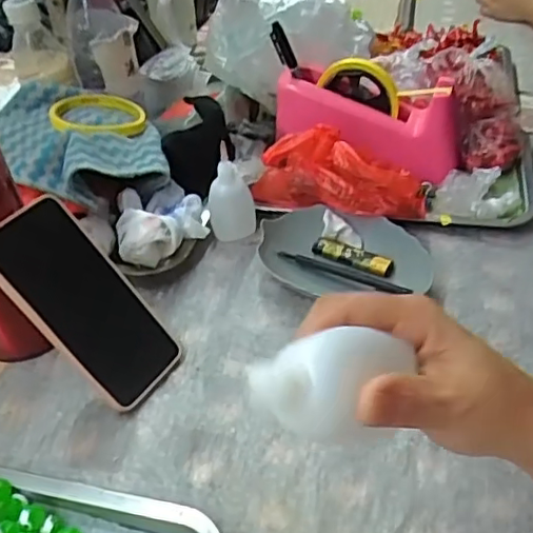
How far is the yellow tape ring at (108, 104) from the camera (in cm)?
65.5
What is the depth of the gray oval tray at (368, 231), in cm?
58.9
